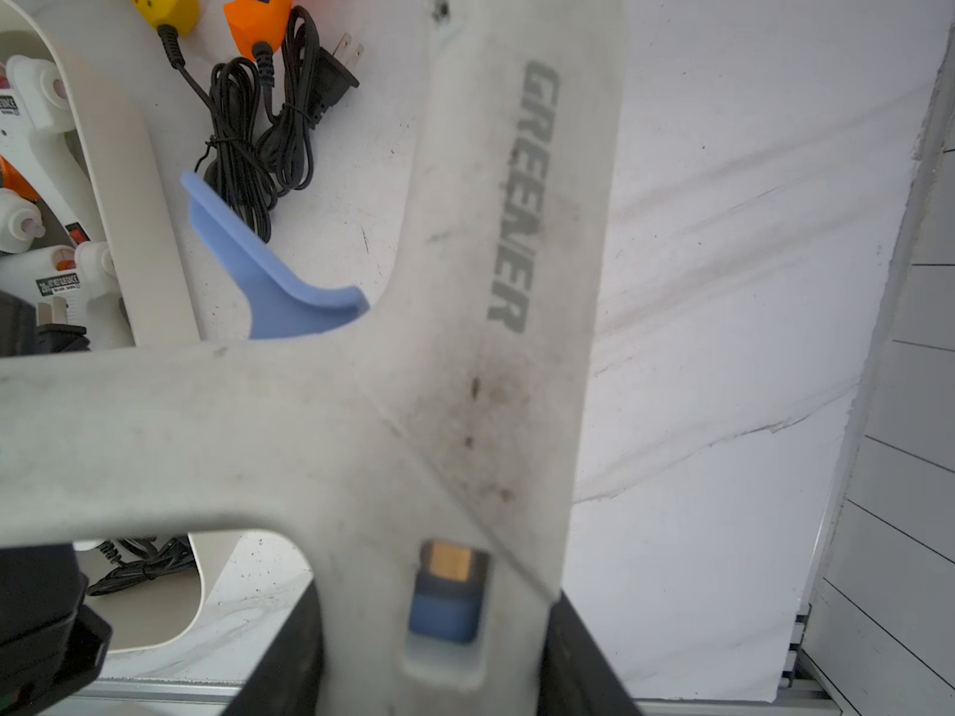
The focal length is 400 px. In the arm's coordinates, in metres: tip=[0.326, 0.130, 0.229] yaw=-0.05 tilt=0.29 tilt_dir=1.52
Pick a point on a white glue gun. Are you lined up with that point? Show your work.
White glue gun: at (9, 105)
Going straight down, the gripper lands at: (435, 379)
Offset right in the image ≈ -0.222 m
Offset up in the image ≈ 0.149 m
Image right, in the arm's axes = (cos(yaw), sin(yaw)) = (cos(-0.05), sin(-0.05)) = (0.999, -0.050)
Image up, in the arm's axes = (-sin(yaw), cos(yaw)) = (0.050, 0.999)
Move = offset right · image right + offset up · image up = -0.222 · (0.999, -0.050) + 0.149 · (0.050, 0.999) = (-0.214, 0.160) m
New position = tip + move = (0.326, 0.130) + (-0.214, 0.160) = (0.112, 0.290) m
Length of the move = √((-0.214)² + 0.160²) = 0.267 m
Lined up (within 0.02 m)? 0.267 ≥ 0.02, so no
